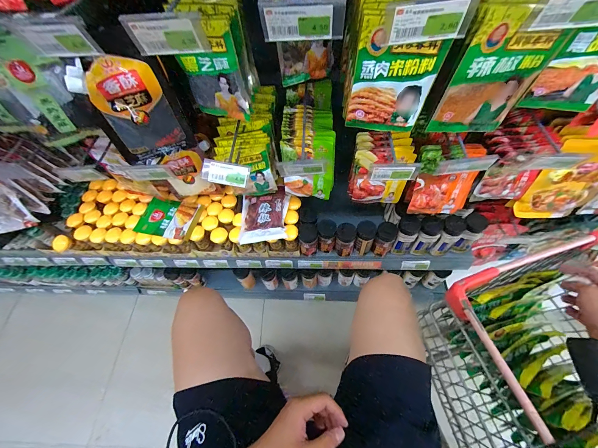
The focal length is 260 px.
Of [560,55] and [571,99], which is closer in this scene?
[560,55]

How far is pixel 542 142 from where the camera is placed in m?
0.531

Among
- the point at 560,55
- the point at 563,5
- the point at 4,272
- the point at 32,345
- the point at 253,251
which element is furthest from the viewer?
the point at 32,345

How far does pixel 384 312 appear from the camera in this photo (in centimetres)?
55.7

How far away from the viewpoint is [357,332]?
56.3 centimetres

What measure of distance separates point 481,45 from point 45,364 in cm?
206.2

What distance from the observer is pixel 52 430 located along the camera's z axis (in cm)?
137.1

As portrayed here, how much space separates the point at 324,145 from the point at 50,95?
50.2 cm

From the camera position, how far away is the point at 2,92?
41.6 centimetres

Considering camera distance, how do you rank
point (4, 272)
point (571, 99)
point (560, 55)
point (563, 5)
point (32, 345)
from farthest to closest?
point (32, 345), point (4, 272), point (571, 99), point (560, 55), point (563, 5)

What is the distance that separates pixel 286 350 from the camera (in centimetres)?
108.6

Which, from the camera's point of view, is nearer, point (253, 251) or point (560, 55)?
point (560, 55)

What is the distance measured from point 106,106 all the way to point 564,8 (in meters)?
0.631

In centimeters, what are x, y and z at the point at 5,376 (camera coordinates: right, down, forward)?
(-143.4, 74.7, 125.6)

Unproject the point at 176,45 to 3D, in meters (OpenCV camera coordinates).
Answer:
(-0.159, -0.232, 0.333)

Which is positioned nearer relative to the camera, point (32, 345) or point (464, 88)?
point (464, 88)

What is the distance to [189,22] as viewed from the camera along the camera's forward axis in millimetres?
305

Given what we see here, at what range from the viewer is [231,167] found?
525 millimetres

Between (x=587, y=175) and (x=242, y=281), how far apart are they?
3.276ft

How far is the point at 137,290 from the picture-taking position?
99.9 cm

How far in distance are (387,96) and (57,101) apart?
57.2 cm

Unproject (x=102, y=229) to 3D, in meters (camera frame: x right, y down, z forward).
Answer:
(-0.585, 0.017, 0.763)

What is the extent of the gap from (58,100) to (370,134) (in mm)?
598
